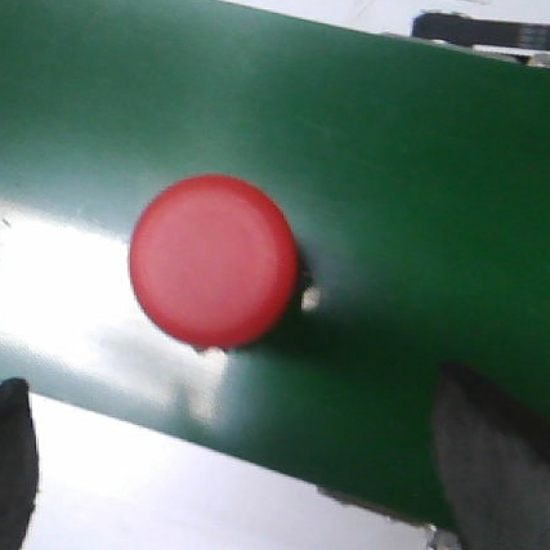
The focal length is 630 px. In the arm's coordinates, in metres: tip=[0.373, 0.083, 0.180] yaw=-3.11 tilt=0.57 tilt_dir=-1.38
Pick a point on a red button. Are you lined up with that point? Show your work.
Red button: at (213, 255)
Spot straight below the gripper: (271, 401)
Gap right in the image ≈ -0.005 m
Gap up in the image ≈ 0.032 m
Image right, in the arm's axes = (cos(yaw), sin(yaw)) = (cos(-3.11), sin(-3.11)) = (-1.000, -0.032)
Image up, in the arm's axes = (-sin(yaw), cos(yaw)) = (0.032, -1.000)
Move = gap right · image right + gap up · image up = -0.005 · (-1.000, -0.032) + 0.032 · (0.032, -1.000) = (0.006, -0.032) m
New position = tip + move = (0.373, 0.083) + (0.006, -0.032) = (0.379, 0.051) m
Distance to move = √(0.006² + (-0.032)²) = 0.033 m
Lined up (within 0.02 m)? 0.033 ≥ 0.02, so no
